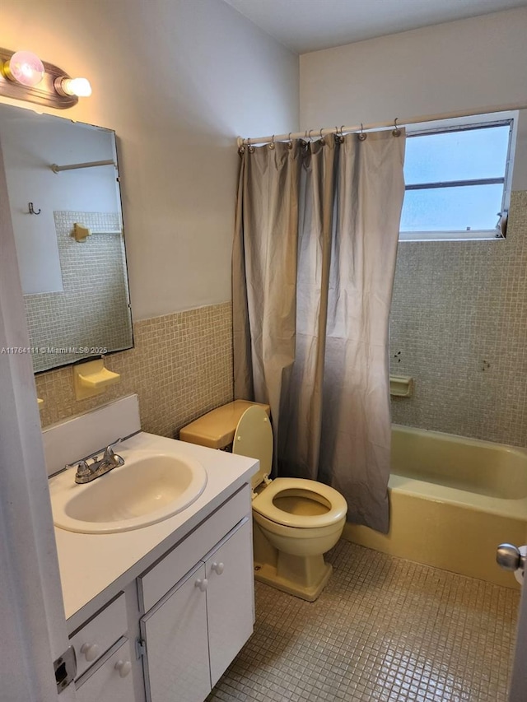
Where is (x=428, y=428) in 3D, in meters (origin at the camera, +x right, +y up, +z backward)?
(1.03, -0.48, -2.86)

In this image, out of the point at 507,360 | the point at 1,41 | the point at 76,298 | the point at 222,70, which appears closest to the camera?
the point at 1,41

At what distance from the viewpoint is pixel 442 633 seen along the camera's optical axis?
186 centimetres

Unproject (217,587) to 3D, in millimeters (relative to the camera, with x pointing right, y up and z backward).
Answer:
(-146, -757, -1474)

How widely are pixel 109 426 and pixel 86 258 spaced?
1.99 ft

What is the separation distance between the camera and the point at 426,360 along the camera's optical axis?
2.78m

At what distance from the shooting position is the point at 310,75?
273 centimetres

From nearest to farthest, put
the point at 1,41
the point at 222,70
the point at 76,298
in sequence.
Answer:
the point at 1,41, the point at 76,298, the point at 222,70

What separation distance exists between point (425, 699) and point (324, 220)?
75.0 inches

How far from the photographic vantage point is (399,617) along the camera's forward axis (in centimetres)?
195

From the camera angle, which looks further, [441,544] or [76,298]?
[441,544]

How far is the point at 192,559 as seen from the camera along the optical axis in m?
1.34

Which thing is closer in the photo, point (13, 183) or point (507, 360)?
point (13, 183)

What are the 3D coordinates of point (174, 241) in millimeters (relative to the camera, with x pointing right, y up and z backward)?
(-373, 461, -1936)

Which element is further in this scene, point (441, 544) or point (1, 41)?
point (441, 544)

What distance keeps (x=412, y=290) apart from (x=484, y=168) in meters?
0.76

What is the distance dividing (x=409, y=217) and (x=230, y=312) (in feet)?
4.29

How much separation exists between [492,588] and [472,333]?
4.27 feet

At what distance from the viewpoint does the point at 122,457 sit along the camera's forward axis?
1.61 metres

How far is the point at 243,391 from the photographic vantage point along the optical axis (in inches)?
94.5

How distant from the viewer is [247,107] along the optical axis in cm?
229

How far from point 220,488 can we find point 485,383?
1864mm

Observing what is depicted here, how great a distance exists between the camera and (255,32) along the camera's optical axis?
90.7 inches
